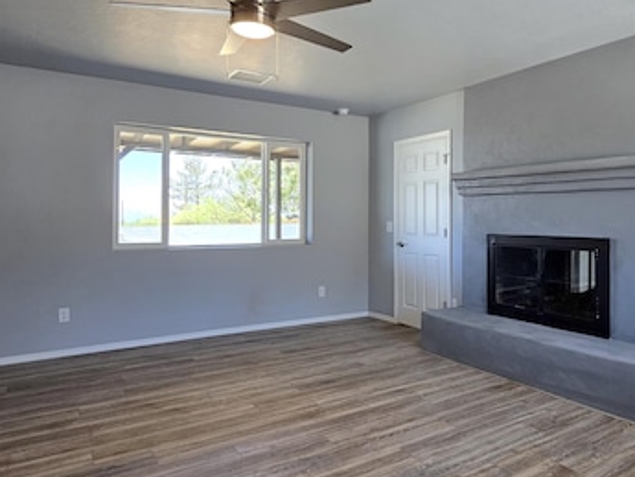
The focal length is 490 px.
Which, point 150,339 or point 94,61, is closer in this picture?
point 94,61

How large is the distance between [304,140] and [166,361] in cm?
272

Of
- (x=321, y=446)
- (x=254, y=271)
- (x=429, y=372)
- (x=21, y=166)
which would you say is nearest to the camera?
(x=321, y=446)

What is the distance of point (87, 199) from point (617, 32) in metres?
4.52

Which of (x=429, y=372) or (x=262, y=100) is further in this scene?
(x=262, y=100)

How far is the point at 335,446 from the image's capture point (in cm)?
262

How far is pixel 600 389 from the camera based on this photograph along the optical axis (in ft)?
9.28

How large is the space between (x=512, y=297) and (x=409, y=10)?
254 centimetres

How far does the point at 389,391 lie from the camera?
133 inches

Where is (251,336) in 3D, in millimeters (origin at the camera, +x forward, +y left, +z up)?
(5212, 625, -980)

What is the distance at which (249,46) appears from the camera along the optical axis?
12.3 feet

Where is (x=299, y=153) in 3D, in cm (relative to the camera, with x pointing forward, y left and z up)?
(579, 17, 100)

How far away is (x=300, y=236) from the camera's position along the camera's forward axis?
5848 millimetres

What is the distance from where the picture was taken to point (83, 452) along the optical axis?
9.15ft

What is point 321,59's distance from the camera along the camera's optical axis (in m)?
3.85

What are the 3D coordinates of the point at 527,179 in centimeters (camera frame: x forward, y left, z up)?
(380, -174, 49)

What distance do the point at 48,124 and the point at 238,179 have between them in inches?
68.9

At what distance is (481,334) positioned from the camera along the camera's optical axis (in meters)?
3.72

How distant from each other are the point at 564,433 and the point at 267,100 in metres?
4.16

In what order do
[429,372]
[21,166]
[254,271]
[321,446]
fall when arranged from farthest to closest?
[254,271] → [21,166] → [429,372] → [321,446]

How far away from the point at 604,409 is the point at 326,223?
3642mm

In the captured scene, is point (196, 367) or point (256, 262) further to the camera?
point (256, 262)

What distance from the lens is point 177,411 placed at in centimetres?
328
